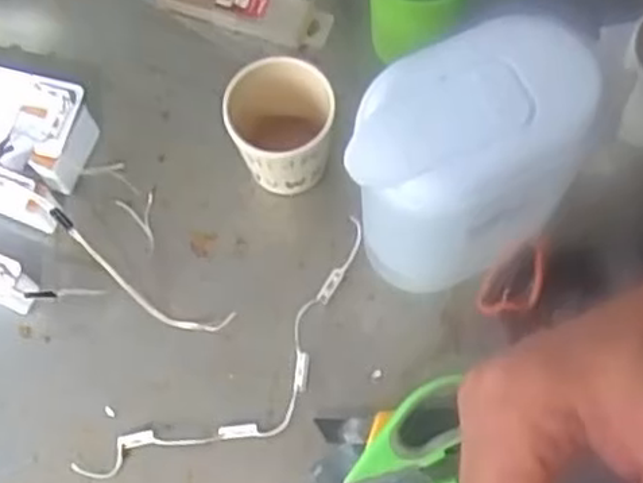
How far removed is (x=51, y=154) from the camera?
0.63 meters

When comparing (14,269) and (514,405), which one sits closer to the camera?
(514,405)

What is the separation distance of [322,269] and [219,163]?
0.391 ft

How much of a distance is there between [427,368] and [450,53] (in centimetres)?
23.4

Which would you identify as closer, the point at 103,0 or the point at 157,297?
the point at 157,297

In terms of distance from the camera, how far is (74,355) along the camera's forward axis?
0.62 m

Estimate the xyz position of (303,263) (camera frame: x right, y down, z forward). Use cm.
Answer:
(-1.3, 1.6, 63.4)

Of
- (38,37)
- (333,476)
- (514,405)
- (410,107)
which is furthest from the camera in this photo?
(38,37)

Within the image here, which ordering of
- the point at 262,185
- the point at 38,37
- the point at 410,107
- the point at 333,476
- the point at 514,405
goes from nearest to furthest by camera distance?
the point at 514,405 → the point at 410,107 → the point at 333,476 → the point at 262,185 → the point at 38,37

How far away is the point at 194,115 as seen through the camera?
2.278 feet

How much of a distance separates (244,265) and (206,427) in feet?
0.39

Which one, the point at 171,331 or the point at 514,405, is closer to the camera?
the point at 514,405

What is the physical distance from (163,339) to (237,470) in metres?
0.11

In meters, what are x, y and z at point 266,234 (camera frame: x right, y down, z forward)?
(-0.040, -0.005, 0.646)

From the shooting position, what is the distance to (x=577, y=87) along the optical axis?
0.46m

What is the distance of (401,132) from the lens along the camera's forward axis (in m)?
0.46

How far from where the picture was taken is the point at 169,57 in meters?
0.71

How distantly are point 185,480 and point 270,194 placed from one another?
0.21 meters

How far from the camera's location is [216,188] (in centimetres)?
66.3

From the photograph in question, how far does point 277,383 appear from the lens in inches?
23.92

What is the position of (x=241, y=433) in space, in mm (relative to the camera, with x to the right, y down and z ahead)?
(-54, 130, 596)

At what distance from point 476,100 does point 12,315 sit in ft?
1.22

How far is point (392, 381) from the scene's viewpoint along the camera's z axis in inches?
23.79
